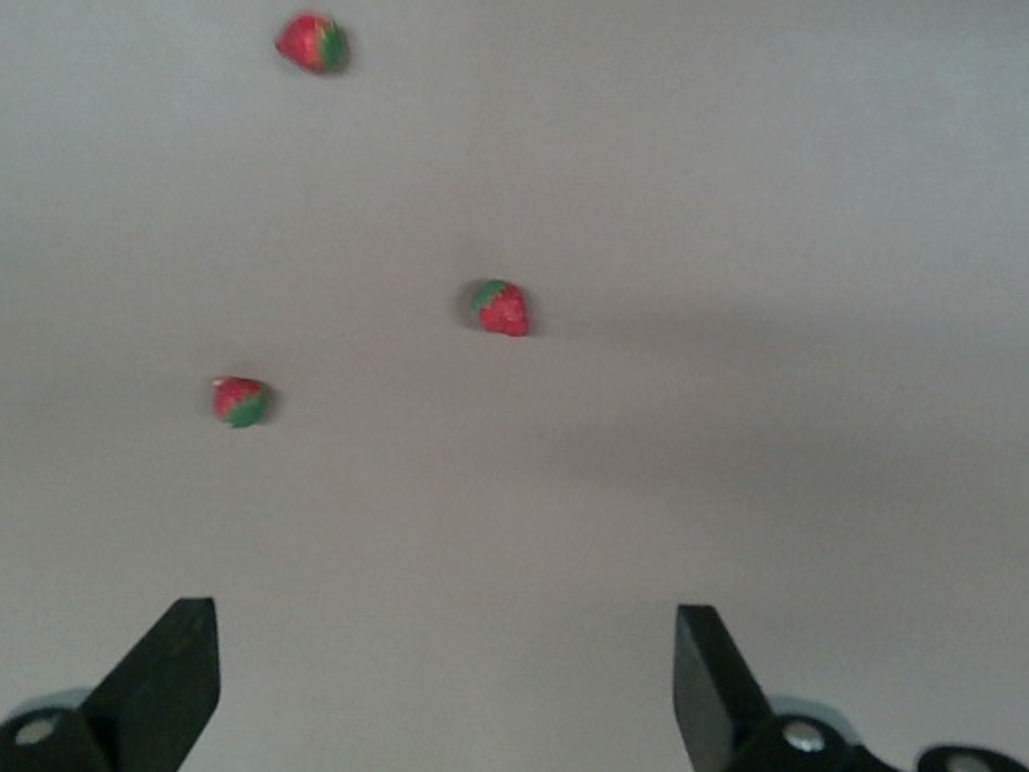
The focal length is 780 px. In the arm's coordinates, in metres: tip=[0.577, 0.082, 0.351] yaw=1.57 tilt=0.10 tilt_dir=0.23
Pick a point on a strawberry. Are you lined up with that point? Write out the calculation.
Strawberry: at (496, 303)
Where the gripper would land: (468, 314)
Offset right in the image: about 0.017 m
Offset up in the image: about 0.010 m
Image right, in the arm's axes = (cos(yaw), sin(yaw)) = (cos(1.57), sin(1.57)) = (0.001, 1.000)
Image up, in the arm's axes = (-sin(yaw), cos(yaw)) = (-1.000, 0.001)
Move = offset right * image right + offset up * image up = 0.017 * (0.001, 1.000) + 0.010 * (-1.000, 0.001) = (-0.010, 0.017) m
Target = tip + move = (0.577, 0.082) + (-0.010, 0.017) = (0.567, 0.099) m
Distance to move = sqrt((-0.010)^2 + 0.017^2) = 0.01972 m
Lined up (within 0.02 m)? 0.01972 < 0.02, so yes
